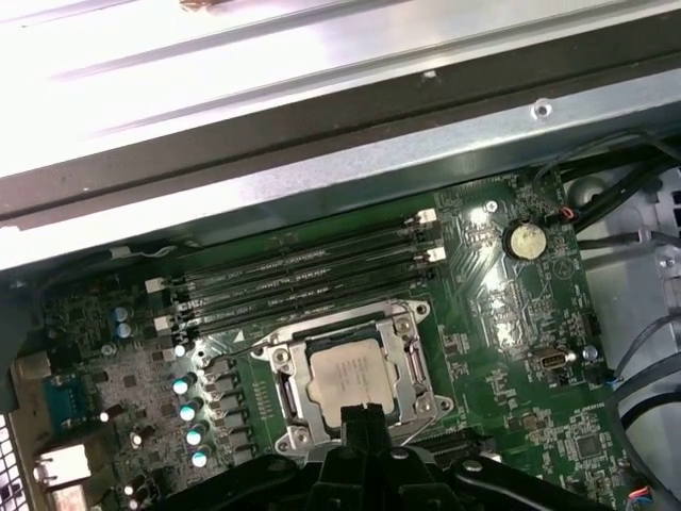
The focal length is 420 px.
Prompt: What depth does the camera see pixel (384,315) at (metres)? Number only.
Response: 0.234

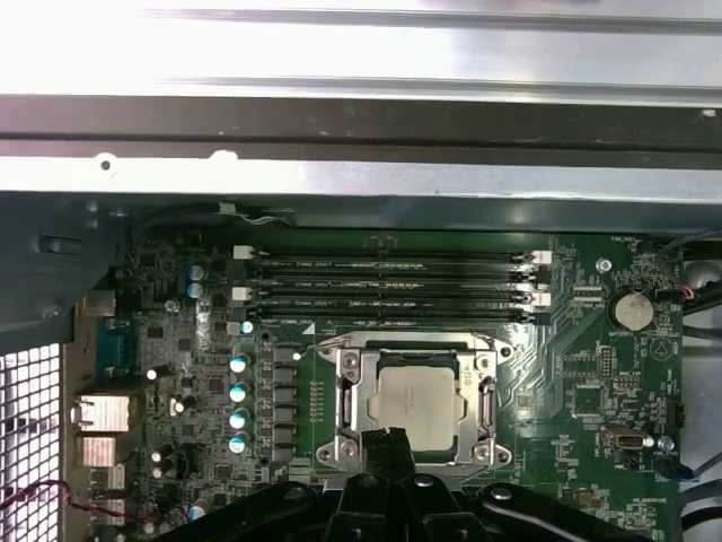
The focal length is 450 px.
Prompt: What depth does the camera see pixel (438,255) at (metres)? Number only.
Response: 0.234

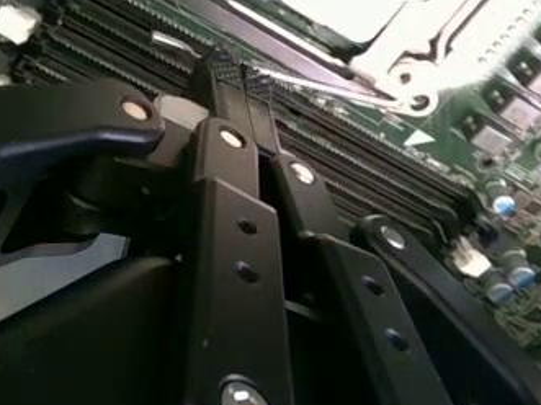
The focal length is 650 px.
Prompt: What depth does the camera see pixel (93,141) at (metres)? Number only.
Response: 0.099

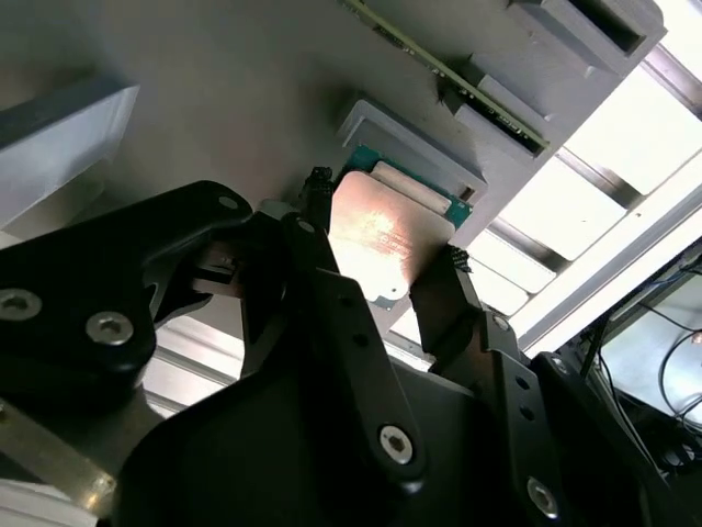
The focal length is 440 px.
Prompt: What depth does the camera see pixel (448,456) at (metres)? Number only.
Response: 0.072

